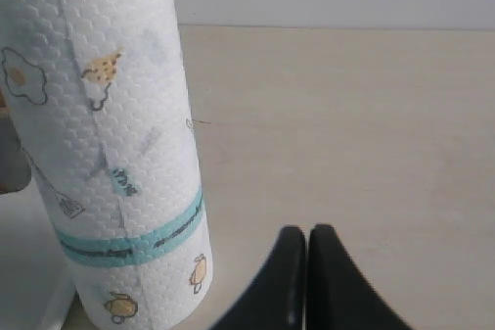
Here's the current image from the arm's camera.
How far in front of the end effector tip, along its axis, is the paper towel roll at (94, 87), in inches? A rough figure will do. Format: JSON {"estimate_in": 4}
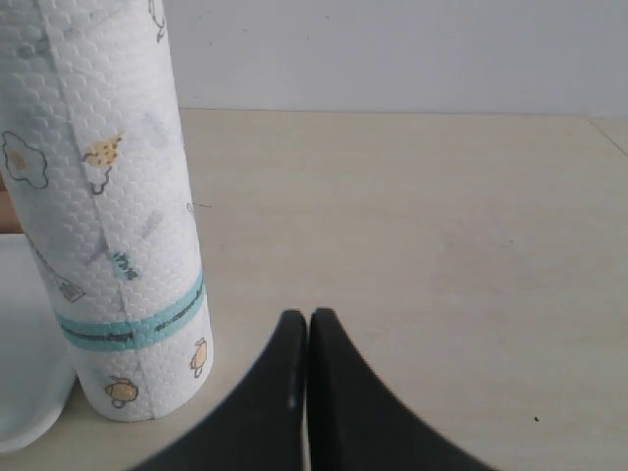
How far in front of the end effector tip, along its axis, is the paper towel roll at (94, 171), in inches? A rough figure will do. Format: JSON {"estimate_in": 4}
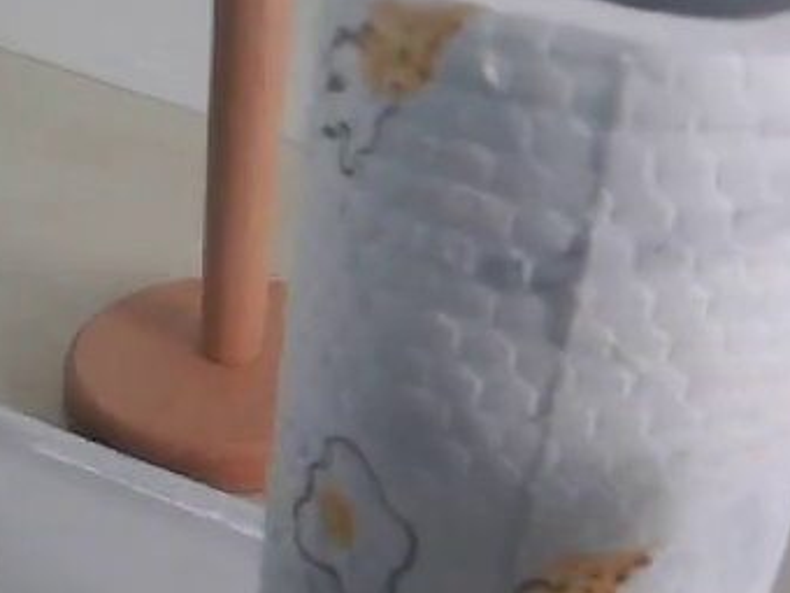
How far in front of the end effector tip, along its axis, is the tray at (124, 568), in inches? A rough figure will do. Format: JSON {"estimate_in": 8}
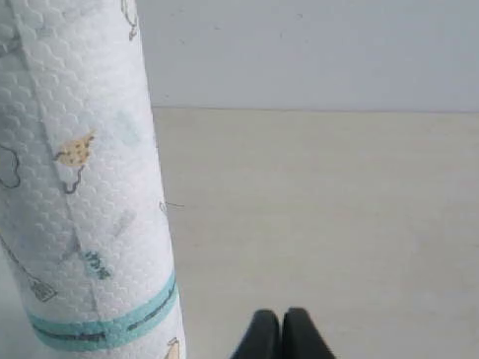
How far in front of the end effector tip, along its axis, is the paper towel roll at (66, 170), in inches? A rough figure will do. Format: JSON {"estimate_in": 4}
